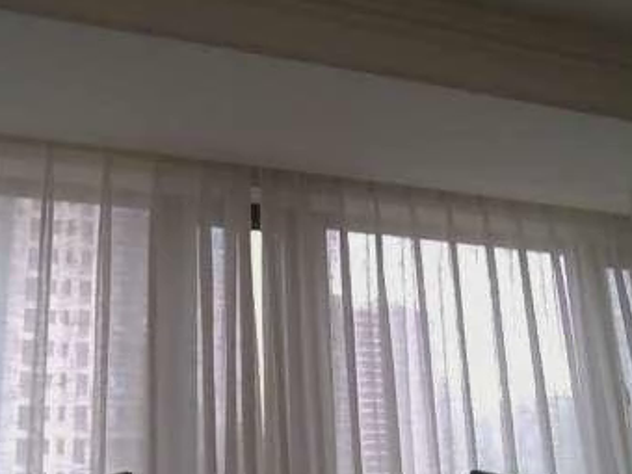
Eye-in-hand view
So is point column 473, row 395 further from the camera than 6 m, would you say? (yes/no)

no

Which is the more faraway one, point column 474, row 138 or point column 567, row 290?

Point column 567, row 290 sits farther back.

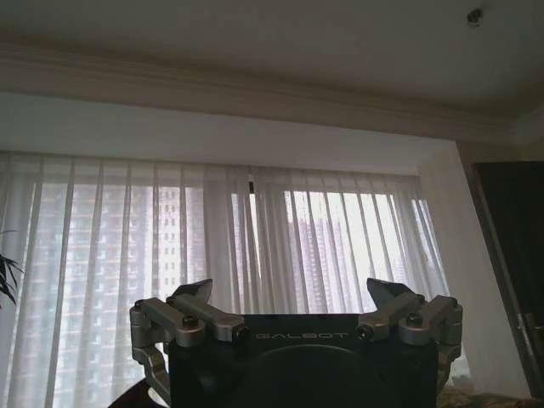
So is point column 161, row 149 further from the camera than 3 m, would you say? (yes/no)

no

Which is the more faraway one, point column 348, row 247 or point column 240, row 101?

Point column 348, row 247 sits farther back.

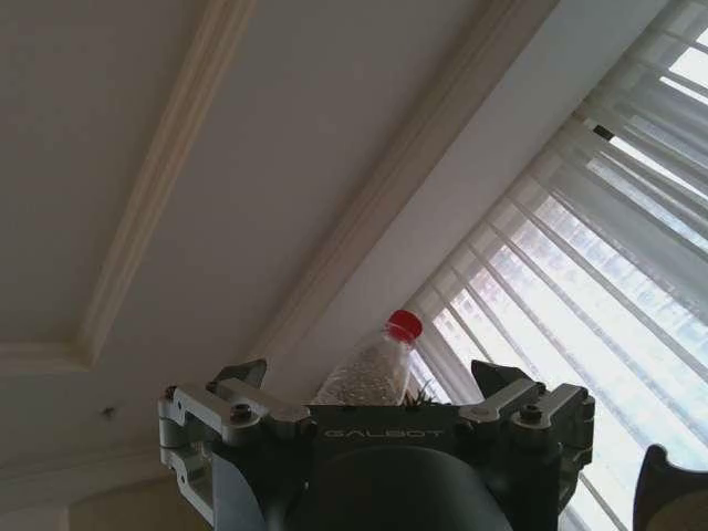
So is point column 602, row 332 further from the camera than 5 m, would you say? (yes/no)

no

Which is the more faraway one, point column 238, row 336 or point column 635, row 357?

Point column 238, row 336 sits farther back.

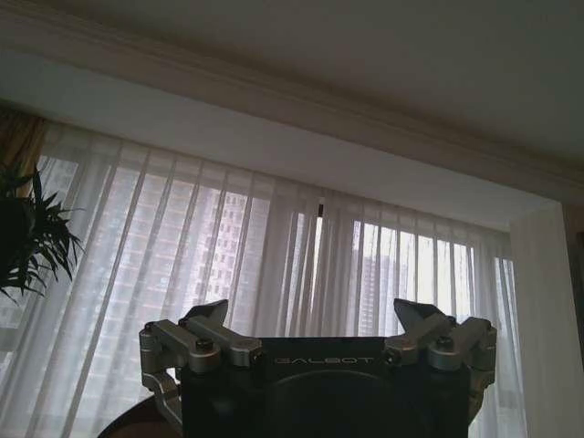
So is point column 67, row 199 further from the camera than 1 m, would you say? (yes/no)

yes

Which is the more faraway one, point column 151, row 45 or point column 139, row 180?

Point column 139, row 180 sits farther back.

